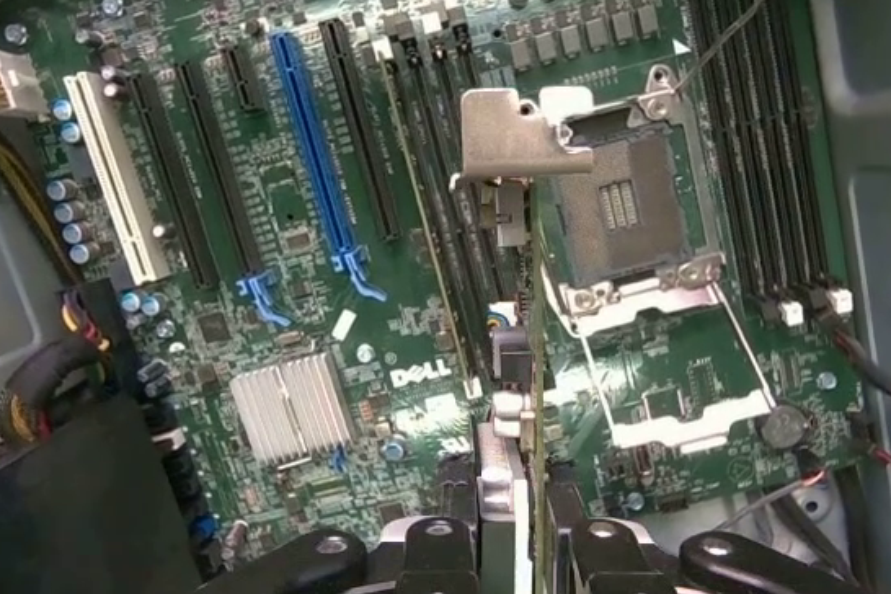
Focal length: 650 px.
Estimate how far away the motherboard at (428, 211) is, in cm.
27.2
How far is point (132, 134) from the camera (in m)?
0.265
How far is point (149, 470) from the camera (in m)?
0.257
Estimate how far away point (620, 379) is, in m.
0.285
